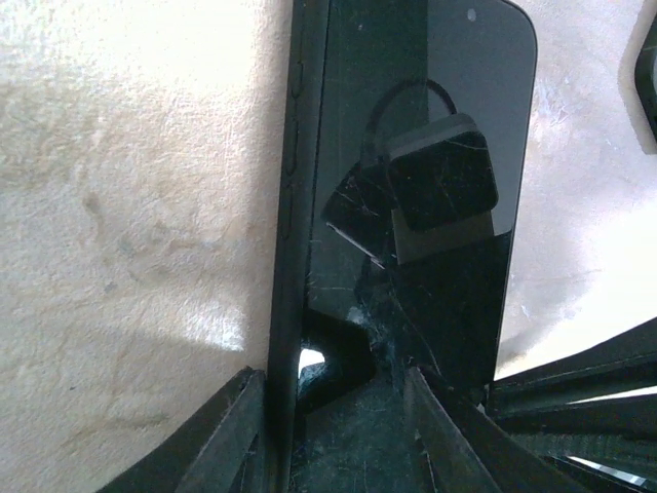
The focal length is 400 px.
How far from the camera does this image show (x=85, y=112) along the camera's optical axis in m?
0.072

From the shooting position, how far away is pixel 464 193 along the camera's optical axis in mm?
119

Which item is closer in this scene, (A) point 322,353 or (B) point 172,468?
(B) point 172,468

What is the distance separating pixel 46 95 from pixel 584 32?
0.198m

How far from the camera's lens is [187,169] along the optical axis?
0.083m

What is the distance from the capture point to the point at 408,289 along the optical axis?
110mm

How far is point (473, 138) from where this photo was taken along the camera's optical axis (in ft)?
0.389

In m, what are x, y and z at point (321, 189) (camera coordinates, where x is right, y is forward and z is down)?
(-0.002, 0.093, -0.014)

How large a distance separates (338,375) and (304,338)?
1.5cm

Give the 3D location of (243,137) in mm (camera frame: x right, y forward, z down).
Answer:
(-19, 90, -25)

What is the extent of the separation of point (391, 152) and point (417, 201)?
0.052 ft

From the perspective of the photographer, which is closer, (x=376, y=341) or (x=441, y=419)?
(x=441, y=419)

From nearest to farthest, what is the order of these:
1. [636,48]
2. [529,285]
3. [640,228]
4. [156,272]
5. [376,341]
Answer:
[156,272]
[376,341]
[529,285]
[636,48]
[640,228]

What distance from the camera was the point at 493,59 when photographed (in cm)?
12.0

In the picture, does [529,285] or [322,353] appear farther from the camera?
[529,285]

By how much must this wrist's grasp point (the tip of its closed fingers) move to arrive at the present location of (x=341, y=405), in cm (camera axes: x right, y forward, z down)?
(0.2, 0.7, 0.6)

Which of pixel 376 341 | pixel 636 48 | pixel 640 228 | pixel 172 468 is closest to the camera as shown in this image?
pixel 172 468

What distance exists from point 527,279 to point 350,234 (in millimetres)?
101

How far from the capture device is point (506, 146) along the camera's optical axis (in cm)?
13.0

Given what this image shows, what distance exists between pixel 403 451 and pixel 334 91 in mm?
100

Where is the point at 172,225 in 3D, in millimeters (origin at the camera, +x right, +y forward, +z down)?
(-33, 83, -5)

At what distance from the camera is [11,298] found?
69 millimetres

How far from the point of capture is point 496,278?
5.13 inches

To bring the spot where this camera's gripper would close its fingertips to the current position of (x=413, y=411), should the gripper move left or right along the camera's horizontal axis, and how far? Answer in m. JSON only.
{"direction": "right", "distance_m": 0.018}

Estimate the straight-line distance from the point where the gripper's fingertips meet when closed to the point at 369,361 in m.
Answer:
0.014

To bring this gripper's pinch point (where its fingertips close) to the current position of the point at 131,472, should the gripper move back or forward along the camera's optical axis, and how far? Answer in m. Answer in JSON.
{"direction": "back", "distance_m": 0.042}

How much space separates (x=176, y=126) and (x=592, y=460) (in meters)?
0.129
